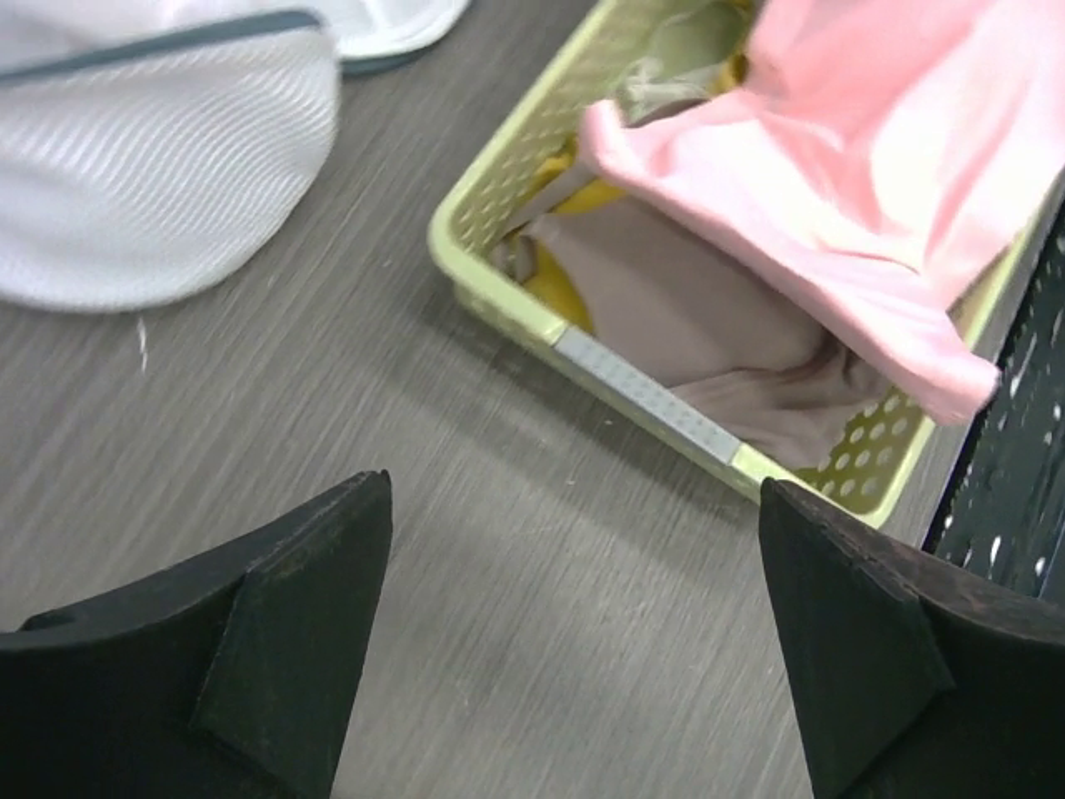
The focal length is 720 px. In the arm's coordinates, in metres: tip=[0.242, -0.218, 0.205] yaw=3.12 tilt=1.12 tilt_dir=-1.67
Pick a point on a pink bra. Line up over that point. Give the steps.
Pink bra: at (862, 173)
Where the gripper would land: (518, 538)
Offset right in the image: about 0.141 m
Offset up in the image: about 0.151 m
Image right, in the arm's axes = (cos(yaw), sin(yaw)) = (cos(3.12), sin(3.12)) = (-1.000, 0.022)
Image up, in the arm's axes = (-sin(yaw), cos(yaw)) = (-0.022, -1.000)
Move = offset right * image right + offset up * image up = 0.141 * (-1.000, 0.022) + 0.151 * (-0.022, -1.000) = (-0.144, -0.148) m
New position = tip + move = (0.242, -0.218) + (-0.144, -0.148) = (0.098, -0.366) m
Length of the move = sqrt((-0.144)^2 + (-0.148)^2) = 0.206 m
Lined up before the move (within 0.02 m)? 0.206 >= 0.02, so no
